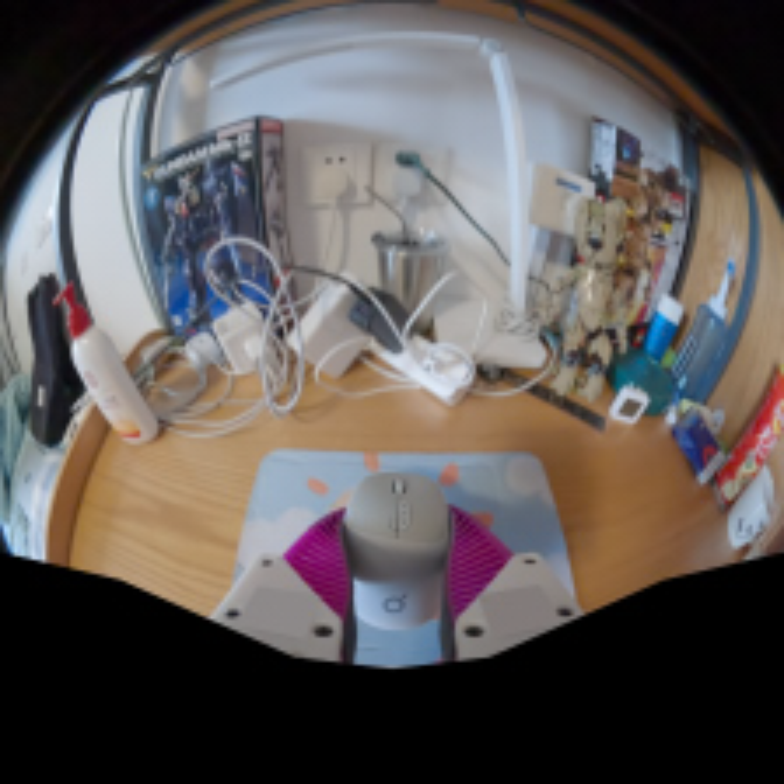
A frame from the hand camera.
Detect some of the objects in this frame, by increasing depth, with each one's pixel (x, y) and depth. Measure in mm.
1. light blue mouse pad: [509, 491]; 242 mm
2. Gundam model kit box: [204, 190]; 243 mm
3. beige robot figure: [600, 232]; 246 mm
4. black power adapter: [365, 313]; 278 mm
5. white cable: [211, 428]; 283 mm
6. white power strip: [449, 379]; 294 mm
7. metal cup: [407, 267]; 317 mm
8. white desk lamp: [498, 348]; 357 mm
9. white cable: [509, 320]; 379 mm

